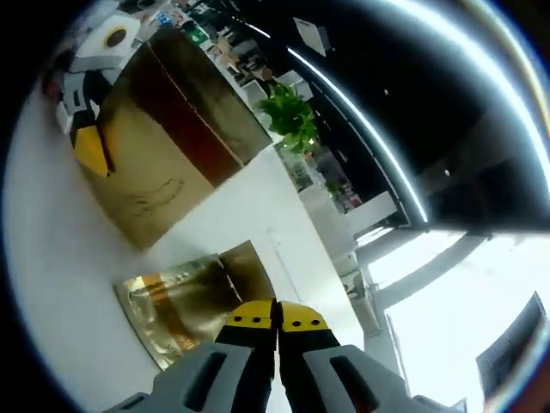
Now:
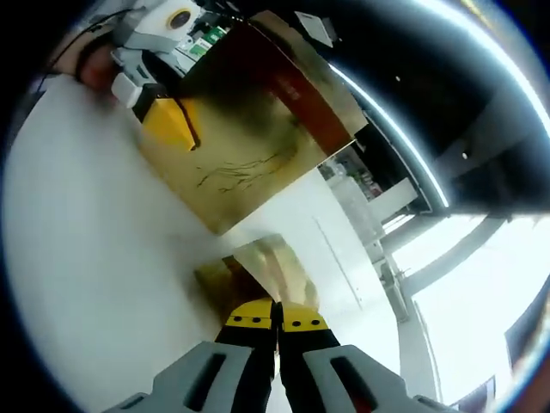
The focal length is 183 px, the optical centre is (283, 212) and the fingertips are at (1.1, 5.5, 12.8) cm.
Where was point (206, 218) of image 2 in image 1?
[132, 236]
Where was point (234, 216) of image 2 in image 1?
[153, 235]
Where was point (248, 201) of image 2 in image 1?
[160, 223]
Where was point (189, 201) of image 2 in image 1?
[118, 221]
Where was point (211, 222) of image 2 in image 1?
[136, 241]
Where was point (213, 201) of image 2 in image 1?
[133, 223]
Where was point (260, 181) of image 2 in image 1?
[165, 206]
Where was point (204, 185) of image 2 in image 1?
[121, 210]
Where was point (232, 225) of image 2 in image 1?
[152, 244]
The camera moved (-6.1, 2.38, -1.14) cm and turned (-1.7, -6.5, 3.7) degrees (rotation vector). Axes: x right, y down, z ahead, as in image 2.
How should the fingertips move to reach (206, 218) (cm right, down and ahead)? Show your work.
Same point in image 1: (132, 236)
Lens distortion: too large to triangulate
Estimated depth ≈ 16.1 cm
Right of the camera ≈ -7.2 cm
Down from the camera ≈ 0.5 cm
Offset = (right, down, depth) − fingertips = (-7.2, 0.5, 16.1) − (1.1, 5.5, 12.8) = (-8.3, -5.0, 3.3) cm
If I closed now, would that point be between the fingertips? no
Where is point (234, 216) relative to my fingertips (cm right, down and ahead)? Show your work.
Same point in image 1: (153, 235)
Lens distortion: too large to triangulate
Estimated depth ≈ 15.8 cm
Right of the camera ≈ -4.4 cm
Down from the camera ≈ 0.3 cm
Offset = (right, down, depth) − fingertips = (-4.4, 0.3, 15.8) − (1.1, 5.5, 12.8) = (-5.5, -5.2, 3.0) cm
If I closed now, would that point be between the fingertips? no
